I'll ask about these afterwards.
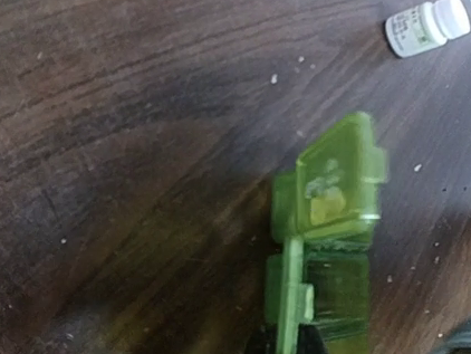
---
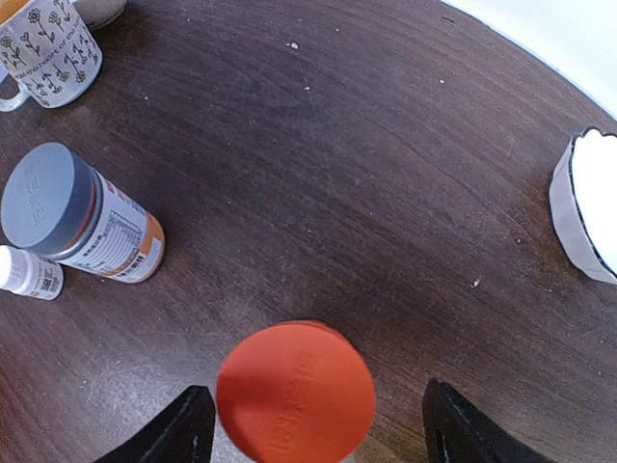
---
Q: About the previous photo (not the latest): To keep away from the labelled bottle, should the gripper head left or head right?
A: left
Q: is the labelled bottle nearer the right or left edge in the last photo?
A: left
